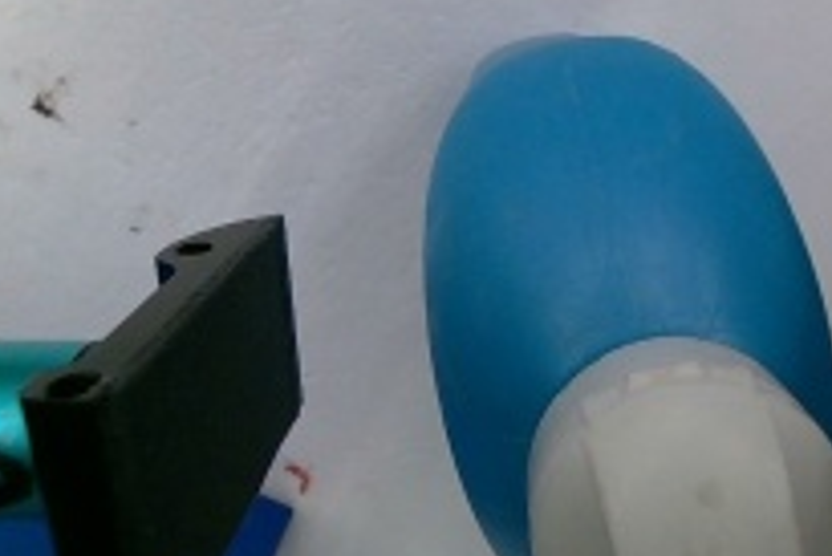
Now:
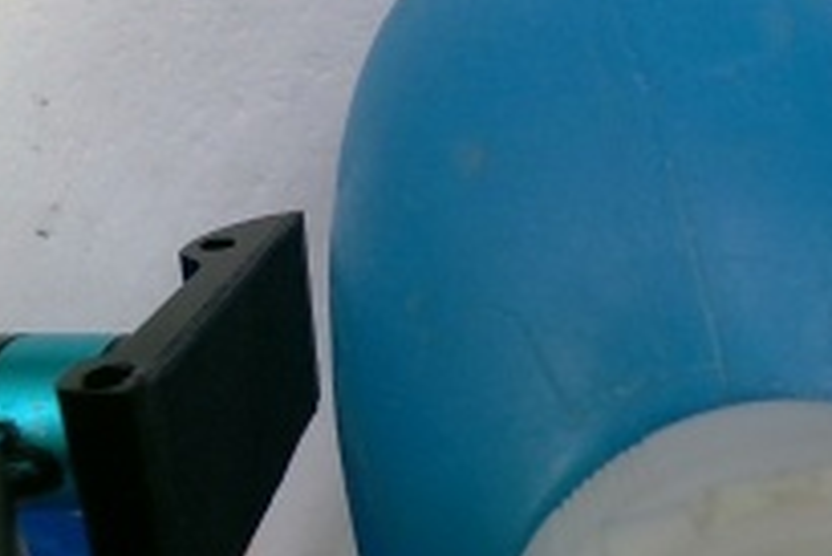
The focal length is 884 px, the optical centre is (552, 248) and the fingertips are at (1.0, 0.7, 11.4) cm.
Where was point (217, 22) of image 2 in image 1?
[271, 53]
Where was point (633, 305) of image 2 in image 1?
[596, 291]
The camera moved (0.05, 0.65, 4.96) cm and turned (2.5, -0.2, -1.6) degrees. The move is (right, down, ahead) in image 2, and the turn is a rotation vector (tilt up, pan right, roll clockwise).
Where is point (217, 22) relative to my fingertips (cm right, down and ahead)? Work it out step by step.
Same point in image 1: (271, 53)
Lens distortion: small
With the camera's turn undone = (271, 53) rotated by (-2.5, 0.2, 1.6) degrees = (282, 86)
Parallax in x = 282 - 217 = 65 px
Pixels from centre = 282 - 552 = -270 px
Depth = (focal length * move right - pixels from centre * move ahead) / parallax = (884 * 0.05 - (-270) * 4.96) / 65 = (44.2 - (-1339.2)) / 65 = 1383.4 / 65 = 21.3 cm
Right of the camera = (x - centre x) * depth / focal length = (217 - 552) * 21.3 / 884 = -8.1 cm
Down from the camera = (y - centre y) * depth / focal length = (22 - 248) * 21.3 / 884 = -5.4 cm
Offset = (right, down, depth) - fingertips = (-8.1, -5.4, 21.3) - (1.0, 0.7, 11.4) = (-9.1, -6.1, 9.9) cm
Is that point where the fingertips would close? no
